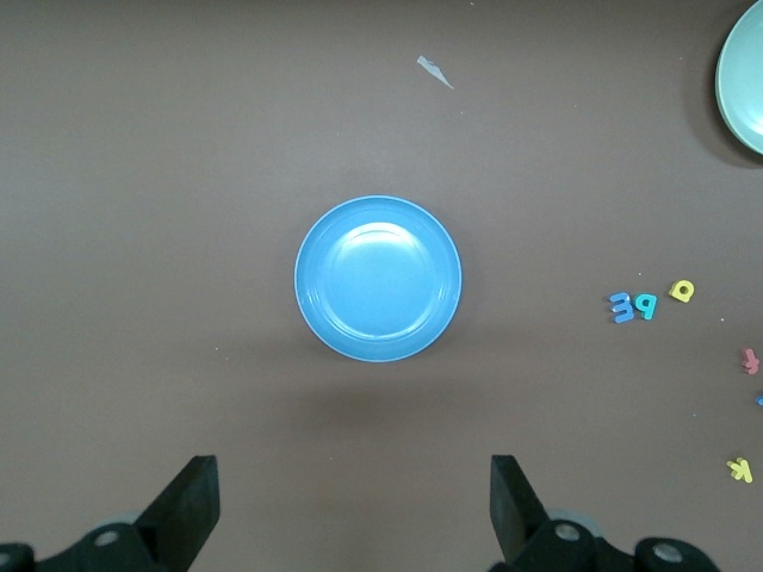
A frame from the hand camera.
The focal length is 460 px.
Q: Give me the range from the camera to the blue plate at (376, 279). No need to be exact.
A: Somewhere near 562 millimetres.
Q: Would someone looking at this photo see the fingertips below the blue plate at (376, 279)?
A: Yes.
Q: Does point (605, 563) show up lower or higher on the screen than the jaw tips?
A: Point (605, 563) is lower in the picture.
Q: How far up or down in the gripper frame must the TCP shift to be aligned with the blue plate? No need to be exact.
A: Shift 41 millimetres up to line up.
